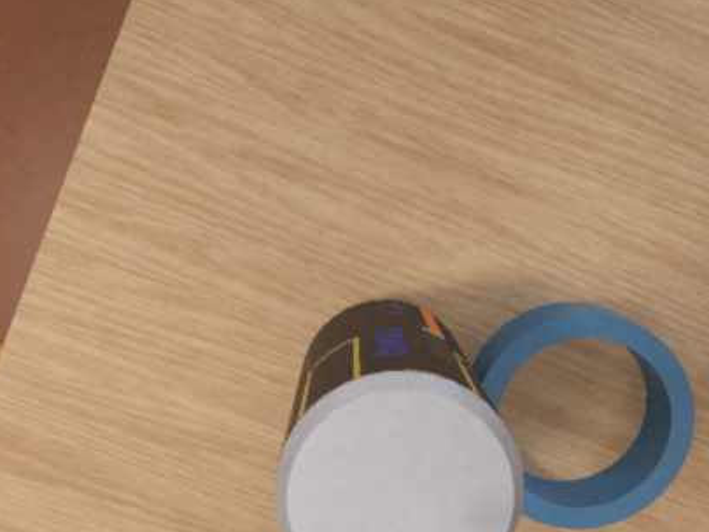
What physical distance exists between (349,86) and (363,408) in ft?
0.494

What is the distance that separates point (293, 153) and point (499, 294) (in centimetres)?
11.2

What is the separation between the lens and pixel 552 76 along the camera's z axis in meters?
0.278

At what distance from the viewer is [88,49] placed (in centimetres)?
27.7

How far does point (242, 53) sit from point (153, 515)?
0.214 metres

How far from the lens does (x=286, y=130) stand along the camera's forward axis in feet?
0.922

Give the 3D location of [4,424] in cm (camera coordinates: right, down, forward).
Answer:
(-15.8, 7.2, 30.1)

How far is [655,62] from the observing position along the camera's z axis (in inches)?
10.89

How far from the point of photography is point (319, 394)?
194mm

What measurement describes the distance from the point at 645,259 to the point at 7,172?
11.24 inches

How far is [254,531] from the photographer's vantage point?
12.19 inches

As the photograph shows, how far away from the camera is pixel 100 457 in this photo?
0.997ft

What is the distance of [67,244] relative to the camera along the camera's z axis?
289mm

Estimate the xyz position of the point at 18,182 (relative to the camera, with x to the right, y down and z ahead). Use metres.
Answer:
(-0.147, -0.036, 0.286)
